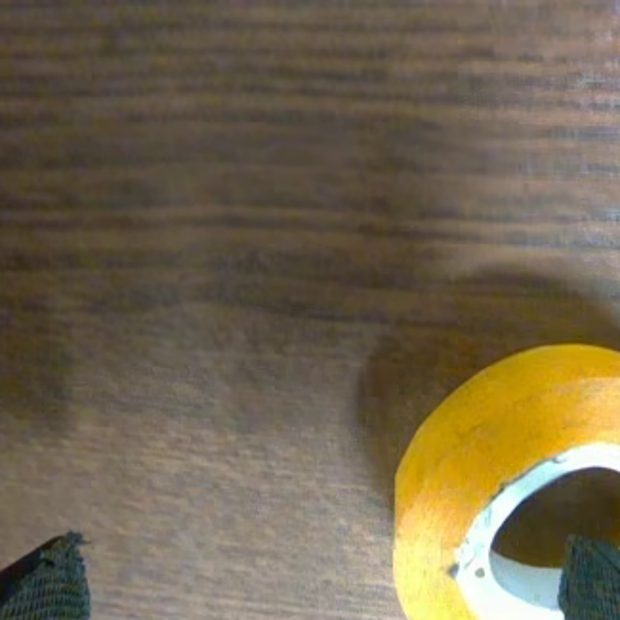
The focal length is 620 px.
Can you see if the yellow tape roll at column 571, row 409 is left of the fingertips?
No
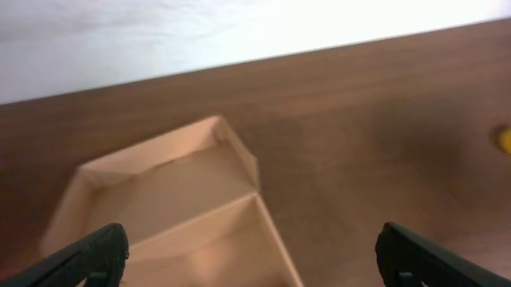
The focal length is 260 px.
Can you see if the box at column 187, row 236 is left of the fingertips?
Yes
